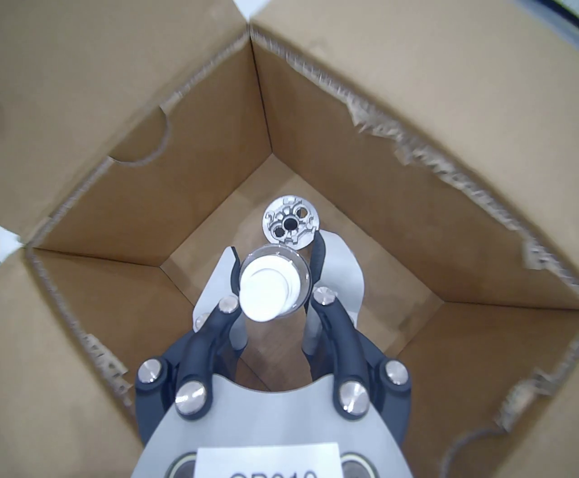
What's the distance to the point at (381, 319) from the camera position?
26.3cm
The open cardboard box at pixel (181, 154) further away than the point at (115, 360)? True or false?
true
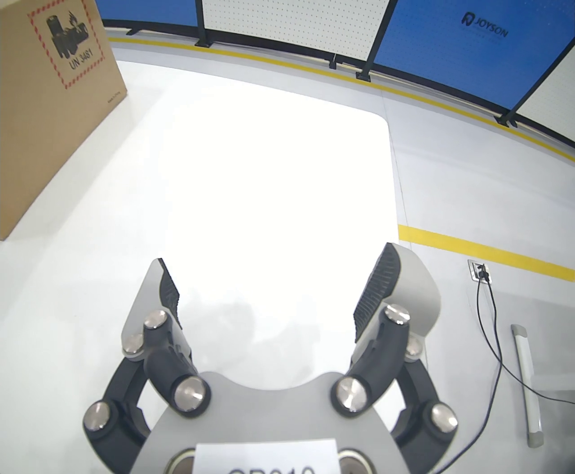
What's the distance to the point at (218, 295) from the camera position?
22.4cm
The point at (121, 157) further away than the box at pixel (48, 103)? True or false?
true
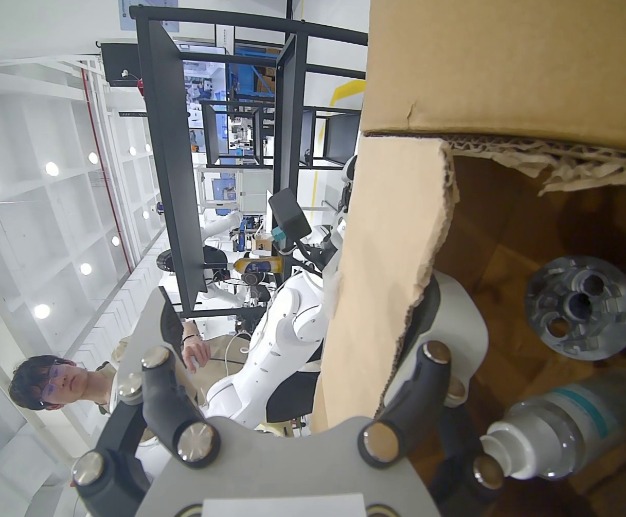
What's the distance to the point at (166, 74) from the camera position?
57.0cm
The bottle at pixel (550, 432) further away than the point at (282, 333)? True or false?
false
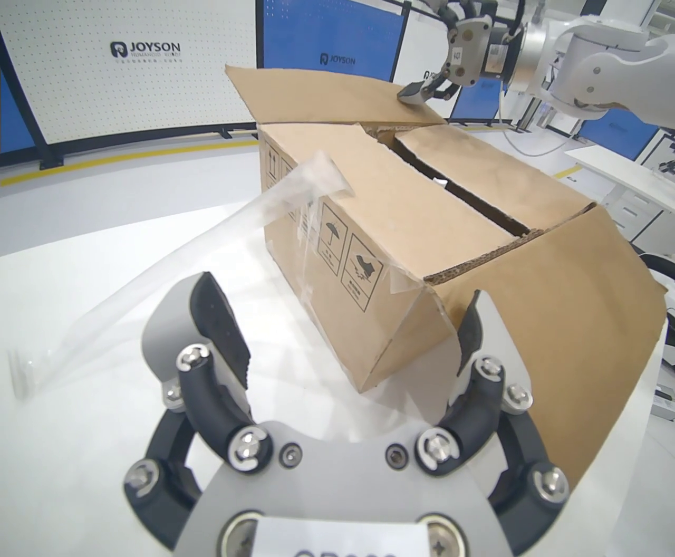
What's the distance to the point at (431, 275) from the camera position?
13.0cm
The point at (227, 193) further away than the point at (228, 132)? True or false?
false
